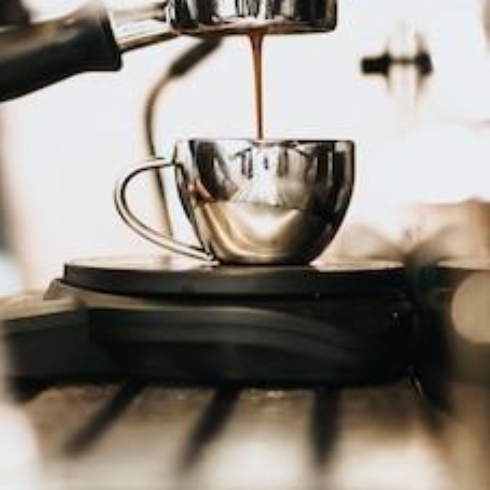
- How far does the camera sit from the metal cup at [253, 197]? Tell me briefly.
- 85.9 cm.
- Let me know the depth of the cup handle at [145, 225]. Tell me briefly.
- 89.4 cm from the camera.
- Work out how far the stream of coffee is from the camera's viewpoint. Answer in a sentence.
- Its depth is about 90.0 cm.
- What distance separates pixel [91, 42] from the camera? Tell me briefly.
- 84.7 cm.
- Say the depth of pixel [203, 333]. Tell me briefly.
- 82.0 cm, roughly.
